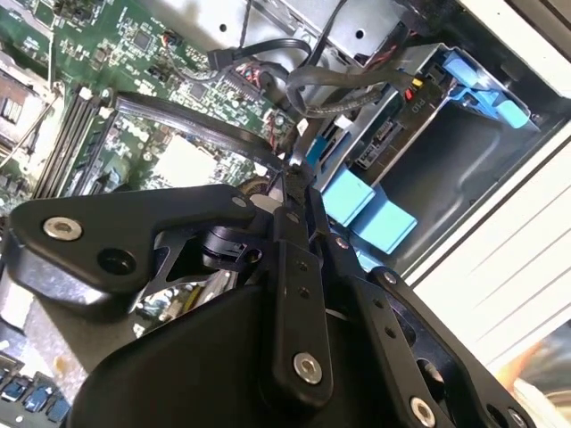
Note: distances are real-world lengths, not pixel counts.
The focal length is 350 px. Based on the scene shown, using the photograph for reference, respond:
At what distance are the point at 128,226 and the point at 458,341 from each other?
0.299 ft

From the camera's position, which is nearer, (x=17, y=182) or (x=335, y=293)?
(x=335, y=293)

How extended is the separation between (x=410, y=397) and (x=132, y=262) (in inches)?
2.35

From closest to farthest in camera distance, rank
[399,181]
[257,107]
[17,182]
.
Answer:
[399,181] → [257,107] → [17,182]

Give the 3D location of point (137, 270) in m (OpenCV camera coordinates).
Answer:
(-0.029, 0.011, 0.069)

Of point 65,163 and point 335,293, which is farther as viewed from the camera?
point 65,163

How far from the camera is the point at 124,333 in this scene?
0.221 feet

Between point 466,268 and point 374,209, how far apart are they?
0.240 metres

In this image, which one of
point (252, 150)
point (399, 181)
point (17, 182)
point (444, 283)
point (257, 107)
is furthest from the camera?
point (444, 283)

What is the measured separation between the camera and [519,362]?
0.456 metres

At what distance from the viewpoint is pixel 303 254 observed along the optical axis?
0.097m

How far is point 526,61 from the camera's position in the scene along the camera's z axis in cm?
14.7

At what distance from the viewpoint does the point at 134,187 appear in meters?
0.341

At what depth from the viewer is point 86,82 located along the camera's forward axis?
30.4 centimetres

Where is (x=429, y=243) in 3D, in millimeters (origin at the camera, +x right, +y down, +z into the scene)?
(82, 17, 199)

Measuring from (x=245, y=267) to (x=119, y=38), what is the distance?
27.3cm

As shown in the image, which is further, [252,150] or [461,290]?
[461,290]

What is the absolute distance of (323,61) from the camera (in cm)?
30.0

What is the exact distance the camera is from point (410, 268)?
200 mm

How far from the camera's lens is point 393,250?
0.660ft

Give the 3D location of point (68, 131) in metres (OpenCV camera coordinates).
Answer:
(-0.196, -0.074, 0.317)

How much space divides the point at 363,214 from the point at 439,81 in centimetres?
7.9

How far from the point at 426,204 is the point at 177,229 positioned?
7.12 inches
